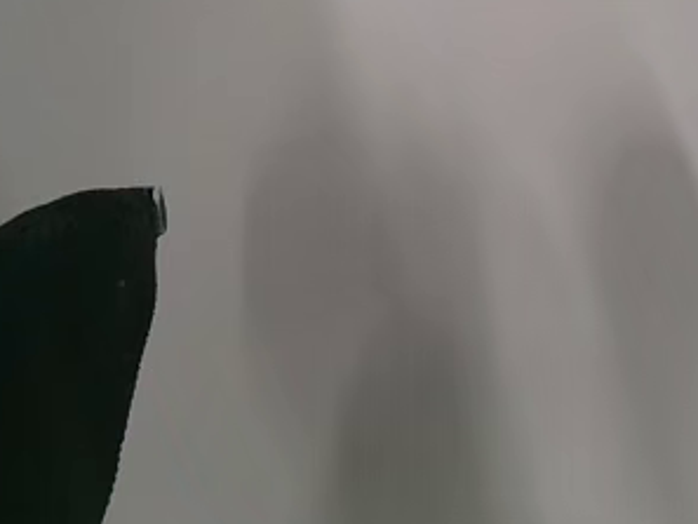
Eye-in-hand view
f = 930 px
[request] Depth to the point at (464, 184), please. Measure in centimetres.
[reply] 14.1 centimetres
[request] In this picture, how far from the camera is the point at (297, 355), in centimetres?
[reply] 13.2 centimetres
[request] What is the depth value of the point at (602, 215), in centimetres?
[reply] 13.8 centimetres
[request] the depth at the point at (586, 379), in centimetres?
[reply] 12.9 centimetres
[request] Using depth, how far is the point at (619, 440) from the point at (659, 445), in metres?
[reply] 0.005 metres
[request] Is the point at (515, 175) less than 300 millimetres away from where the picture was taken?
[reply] Yes
